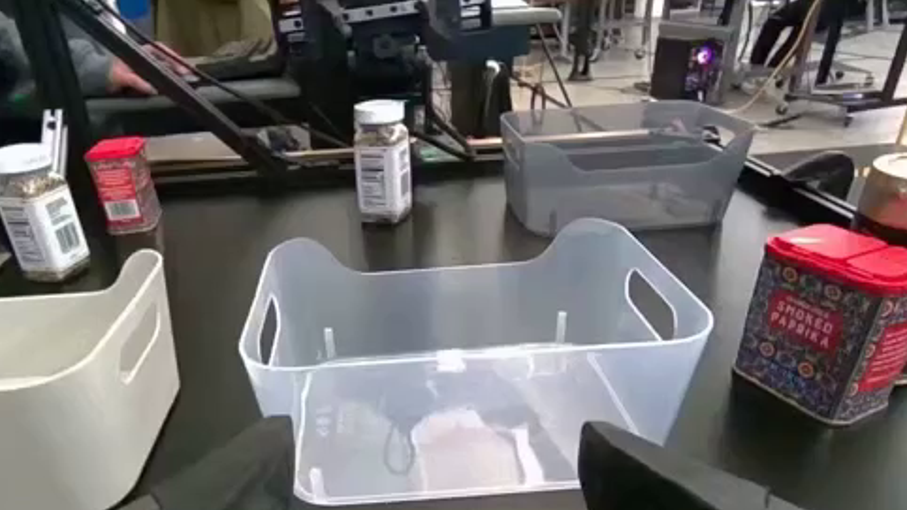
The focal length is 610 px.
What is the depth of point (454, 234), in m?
0.573
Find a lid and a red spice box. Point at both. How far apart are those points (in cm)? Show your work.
Lid: pixel (14, 159), depth ≈ 53.4 cm
Red spice box: pixel (847, 286), depth ≈ 27.9 cm
Gap across the image ≈ 55.5 cm
Depth gap = 53.4 − 27.9 = 25.5 cm
Total distance = √(gap across the image² + depth gap²) = √(55.5² + 25.5²) = 61.1 cm
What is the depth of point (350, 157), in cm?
75.4
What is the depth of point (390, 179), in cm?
56.9
